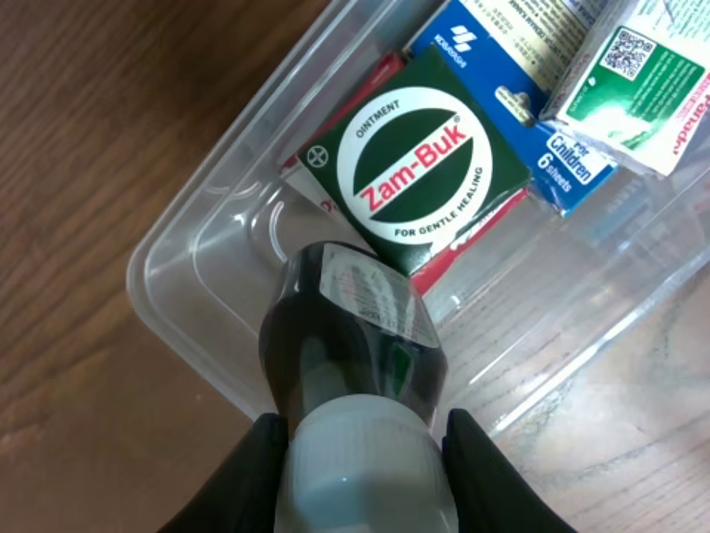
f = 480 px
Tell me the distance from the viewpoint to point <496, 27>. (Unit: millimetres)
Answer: 196 mm.
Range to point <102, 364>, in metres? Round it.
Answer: 0.28 m.
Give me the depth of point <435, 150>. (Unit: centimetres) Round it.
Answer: 17 cm.
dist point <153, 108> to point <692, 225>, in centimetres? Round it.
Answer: 28 cm.
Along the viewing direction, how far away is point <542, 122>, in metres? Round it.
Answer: 0.20 m.
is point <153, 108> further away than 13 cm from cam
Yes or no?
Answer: Yes.
